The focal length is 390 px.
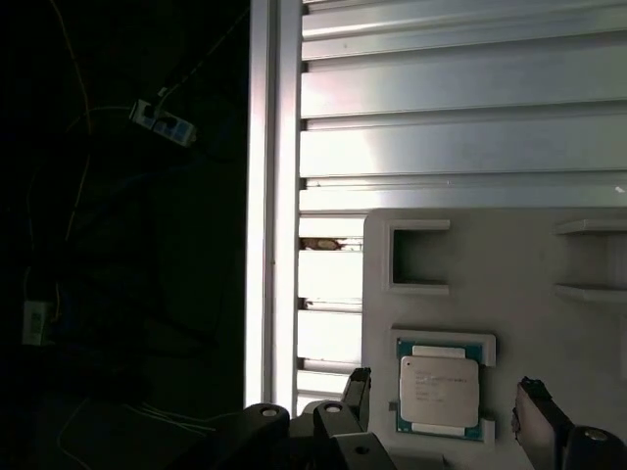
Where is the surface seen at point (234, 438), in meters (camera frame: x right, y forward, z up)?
(-0.020, 0.100, -0.051)

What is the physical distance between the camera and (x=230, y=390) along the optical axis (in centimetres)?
111.3

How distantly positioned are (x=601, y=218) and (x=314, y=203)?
16.5 cm

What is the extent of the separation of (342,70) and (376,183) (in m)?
0.08

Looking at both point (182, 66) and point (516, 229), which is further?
point (182, 66)

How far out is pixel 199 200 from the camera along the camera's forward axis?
45.09 inches

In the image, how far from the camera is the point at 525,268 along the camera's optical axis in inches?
8.63

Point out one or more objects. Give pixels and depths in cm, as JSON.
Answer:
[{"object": "cpu", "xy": [438, 391], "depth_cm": 21.6}, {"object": "grey holder plate", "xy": [519, 265], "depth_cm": 22.0}]

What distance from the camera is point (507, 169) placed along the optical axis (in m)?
0.23

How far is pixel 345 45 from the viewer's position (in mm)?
253

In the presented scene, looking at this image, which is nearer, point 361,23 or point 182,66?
point 361,23

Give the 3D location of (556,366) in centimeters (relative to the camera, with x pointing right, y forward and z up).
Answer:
(13.7, 21.4, -6.9)

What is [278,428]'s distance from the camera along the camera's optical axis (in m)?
0.11

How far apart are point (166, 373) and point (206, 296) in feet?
0.89

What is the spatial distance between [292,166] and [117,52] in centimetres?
127.1

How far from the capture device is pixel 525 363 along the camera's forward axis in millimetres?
218

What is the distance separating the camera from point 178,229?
115.7 cm

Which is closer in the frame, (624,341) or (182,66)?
(624,341)
